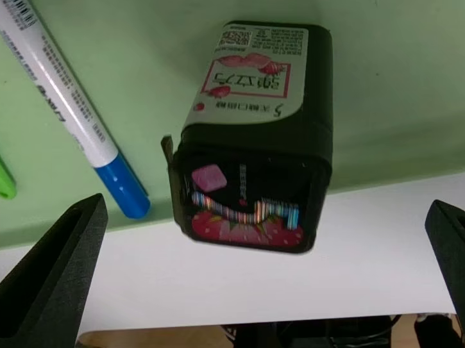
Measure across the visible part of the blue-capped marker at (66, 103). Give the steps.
Real size: about 1.5 cm
Edge pixels: (54, 112), (83, 93)
Size in the image = sqrt((83 - 54)^2 + (112 - 93)^2) = 35 px
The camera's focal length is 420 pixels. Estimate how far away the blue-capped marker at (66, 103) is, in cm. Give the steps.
Depth = focal length * real size / size in the image = 420 * 1.5 / 35 = 18.0 cm
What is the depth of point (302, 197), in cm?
11.5
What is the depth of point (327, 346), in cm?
50.8
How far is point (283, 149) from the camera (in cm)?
10.7
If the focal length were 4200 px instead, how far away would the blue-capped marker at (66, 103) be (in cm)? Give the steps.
Depth = focal length * real size / size in the image = 4200 * 1.5 / 35 = 180.0 cm
